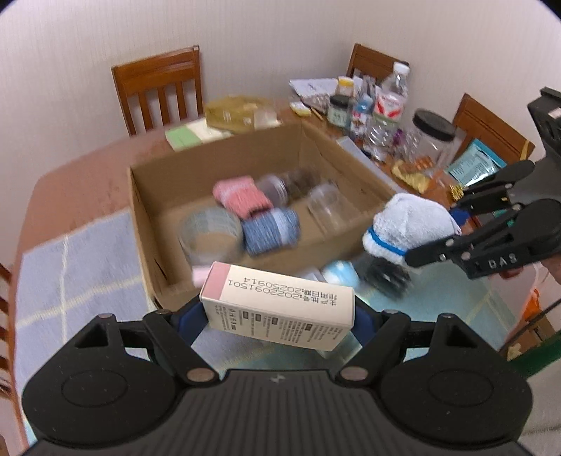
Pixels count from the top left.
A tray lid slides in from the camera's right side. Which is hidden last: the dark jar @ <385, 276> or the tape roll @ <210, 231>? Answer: the tape roll
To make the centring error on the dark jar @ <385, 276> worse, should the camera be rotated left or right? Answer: left
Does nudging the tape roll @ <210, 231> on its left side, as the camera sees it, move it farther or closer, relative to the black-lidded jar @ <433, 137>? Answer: closer
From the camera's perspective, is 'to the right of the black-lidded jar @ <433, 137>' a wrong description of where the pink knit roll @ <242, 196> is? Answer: yes
